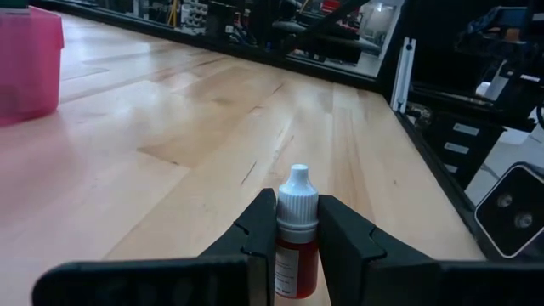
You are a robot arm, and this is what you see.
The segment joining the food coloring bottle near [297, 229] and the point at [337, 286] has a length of 21 millimeters.
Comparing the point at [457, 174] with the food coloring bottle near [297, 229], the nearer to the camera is the food coloring bottle near [297, 229].
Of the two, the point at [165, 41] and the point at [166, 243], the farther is the point at [165, 41].
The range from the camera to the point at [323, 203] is 92 millimeters.
